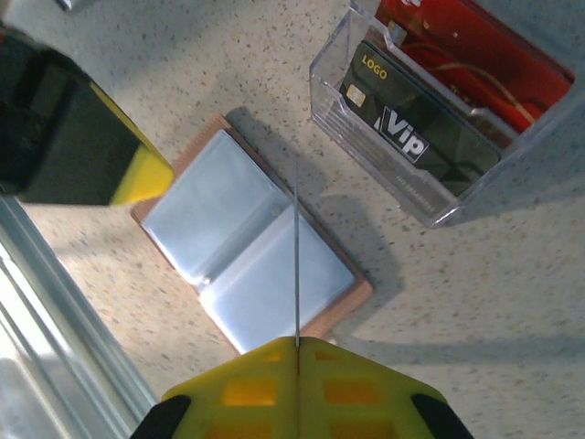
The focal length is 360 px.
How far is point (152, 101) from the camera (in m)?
0.270
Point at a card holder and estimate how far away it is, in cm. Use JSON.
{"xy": [220, 226], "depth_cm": 24.2}
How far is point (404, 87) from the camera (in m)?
0.168
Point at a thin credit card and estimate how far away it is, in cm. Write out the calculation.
Pixel: (440, 142)
Edge pixels: (349, 67), (480, 176)
Size in the image = sqrt((480 - 349)^2 + (176 - 67)^2) = 170 px
Real size ≈ 8.4 cm
Distance from the camera = focal length * real size / size in the image = 360 * 8.4 / 170 = 17.8 cm
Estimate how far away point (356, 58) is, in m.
0.178
